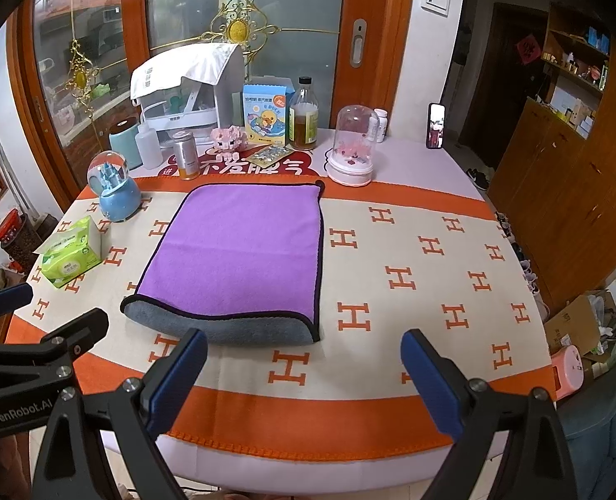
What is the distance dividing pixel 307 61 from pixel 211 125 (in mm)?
354

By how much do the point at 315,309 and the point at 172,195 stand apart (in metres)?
0.402

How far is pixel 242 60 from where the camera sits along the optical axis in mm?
578

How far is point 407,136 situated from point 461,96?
9.311 ft

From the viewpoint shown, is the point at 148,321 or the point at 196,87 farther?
the point at 196,87

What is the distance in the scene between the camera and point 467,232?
1.589ft

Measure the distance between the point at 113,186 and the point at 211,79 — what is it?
33.7cm

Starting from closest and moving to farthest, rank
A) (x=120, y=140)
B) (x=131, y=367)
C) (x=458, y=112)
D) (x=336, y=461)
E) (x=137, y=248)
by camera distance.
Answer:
(x=336, y=461)
(x=131, y=367)
(x=137, y=248)
(x=120, y=140)
(x=458, y=112)

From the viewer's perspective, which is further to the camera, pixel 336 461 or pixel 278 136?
pixel 278 136

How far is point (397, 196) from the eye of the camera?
21.27 inches

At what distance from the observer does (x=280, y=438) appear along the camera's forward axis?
0.779 feet

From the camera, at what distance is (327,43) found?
1.894ft

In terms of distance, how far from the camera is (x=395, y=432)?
0.796ft

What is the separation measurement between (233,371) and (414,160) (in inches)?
27.31

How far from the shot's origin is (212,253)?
40.3cm

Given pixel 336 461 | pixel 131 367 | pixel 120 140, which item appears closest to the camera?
pixel 336 461

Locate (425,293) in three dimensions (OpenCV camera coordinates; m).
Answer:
(0.191, 0.069, 0.381)

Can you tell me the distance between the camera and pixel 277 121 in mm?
604

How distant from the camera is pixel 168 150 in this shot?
64.6cm

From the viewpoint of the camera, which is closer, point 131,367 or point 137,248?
point 131,367

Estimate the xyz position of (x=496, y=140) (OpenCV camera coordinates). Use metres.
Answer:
(2.181, -1.292, 2.154)

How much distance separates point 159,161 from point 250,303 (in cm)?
51.6

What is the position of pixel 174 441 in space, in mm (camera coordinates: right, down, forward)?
(-165, 234, 215)
